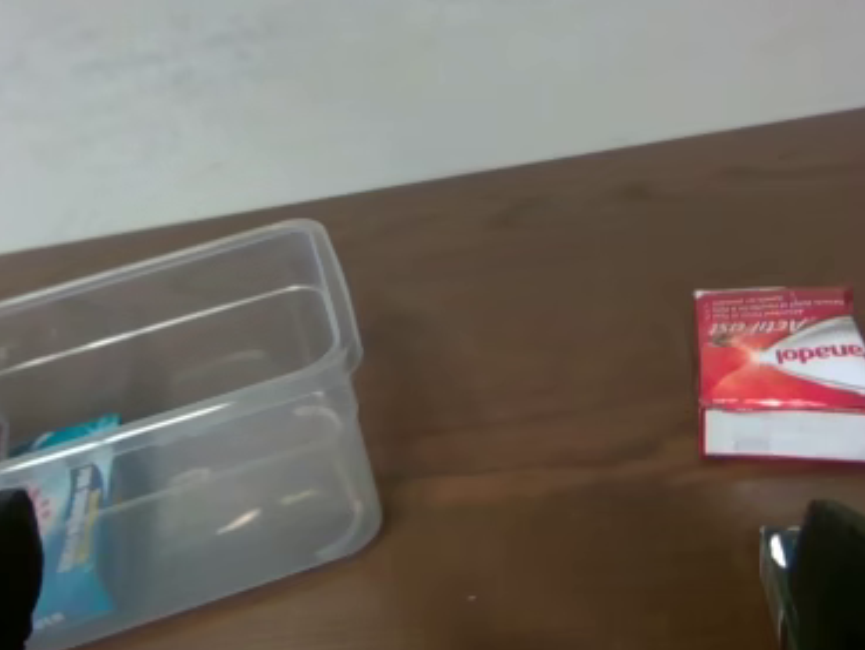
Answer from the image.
Which side would I find the container @ (195, 341) on relative to my fingers, left or right?
=> left
Tell me whether the red-and-white box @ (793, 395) is left or right of the end effector.
=> right
Forward distance along the gripper's axis, fingertips to the red-and-white box (inches)? Number only.
=> 7.0
If the end effector travels 15 inches straight along where it's pointed, does it stop short of the container @ (195, 341)? Yes or no?
=> No
